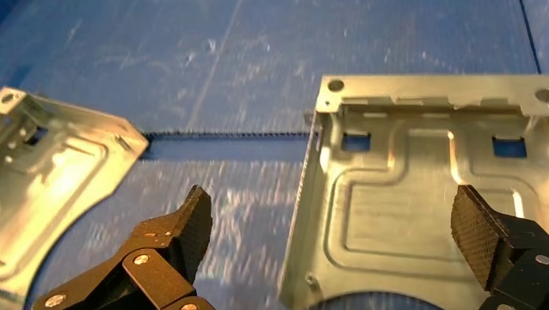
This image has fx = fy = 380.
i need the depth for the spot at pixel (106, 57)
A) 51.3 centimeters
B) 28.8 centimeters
B
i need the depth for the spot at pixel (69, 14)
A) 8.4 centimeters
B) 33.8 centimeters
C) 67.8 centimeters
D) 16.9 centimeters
B
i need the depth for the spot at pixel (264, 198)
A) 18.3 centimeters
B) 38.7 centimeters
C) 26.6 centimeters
A
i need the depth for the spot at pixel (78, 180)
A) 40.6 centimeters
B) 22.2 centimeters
B
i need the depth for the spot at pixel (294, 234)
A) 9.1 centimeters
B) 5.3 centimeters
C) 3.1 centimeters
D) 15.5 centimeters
D
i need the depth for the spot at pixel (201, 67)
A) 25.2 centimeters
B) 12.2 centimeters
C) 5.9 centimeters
A
